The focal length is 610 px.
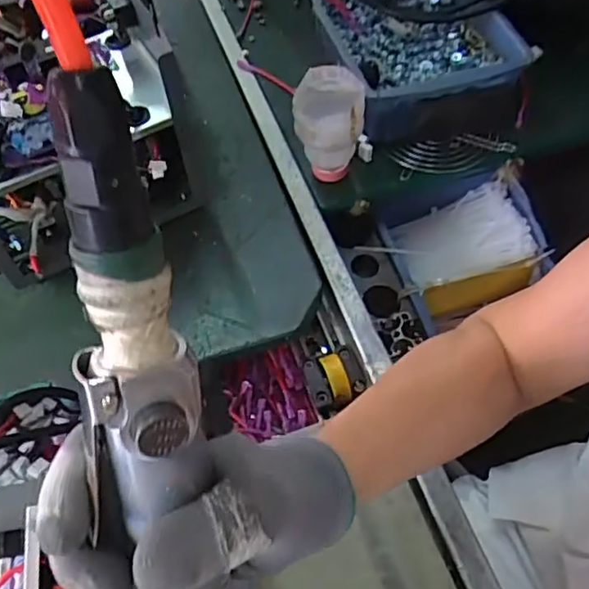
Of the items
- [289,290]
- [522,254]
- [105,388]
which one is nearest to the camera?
[105,388]

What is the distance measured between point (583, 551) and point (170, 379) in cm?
45.5

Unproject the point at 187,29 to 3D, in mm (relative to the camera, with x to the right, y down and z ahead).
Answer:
(-139, -343, 795)

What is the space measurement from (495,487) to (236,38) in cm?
62.1

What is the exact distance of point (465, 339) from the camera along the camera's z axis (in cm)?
40.4

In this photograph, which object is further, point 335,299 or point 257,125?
point 257,125

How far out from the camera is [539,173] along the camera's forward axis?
910mm

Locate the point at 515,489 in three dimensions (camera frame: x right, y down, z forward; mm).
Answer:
(210, 186, 585)

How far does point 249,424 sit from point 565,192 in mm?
666

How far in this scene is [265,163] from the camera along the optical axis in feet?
2.23

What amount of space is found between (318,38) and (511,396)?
50.8 cm

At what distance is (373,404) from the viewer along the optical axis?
357mm

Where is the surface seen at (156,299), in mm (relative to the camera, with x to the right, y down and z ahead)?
(-43, 2, 188)

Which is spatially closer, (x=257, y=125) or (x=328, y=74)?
(x=328, y=74)

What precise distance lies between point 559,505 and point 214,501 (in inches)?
17.13

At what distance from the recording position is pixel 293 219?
633 millimetres

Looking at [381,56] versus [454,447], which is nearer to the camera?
[454,447]

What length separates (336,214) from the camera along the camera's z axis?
2.126ft

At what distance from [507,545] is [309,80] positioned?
470 millimetres

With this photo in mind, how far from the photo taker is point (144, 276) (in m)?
0.18

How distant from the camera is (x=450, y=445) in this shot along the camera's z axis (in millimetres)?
374

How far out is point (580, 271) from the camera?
36.9 cm

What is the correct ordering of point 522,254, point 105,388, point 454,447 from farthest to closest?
point 522,254 → point 454,447 → point 105,388
